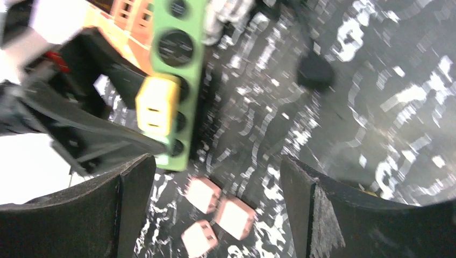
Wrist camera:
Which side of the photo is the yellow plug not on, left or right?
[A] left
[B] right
[B]
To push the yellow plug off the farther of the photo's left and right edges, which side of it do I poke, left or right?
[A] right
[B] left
[B]
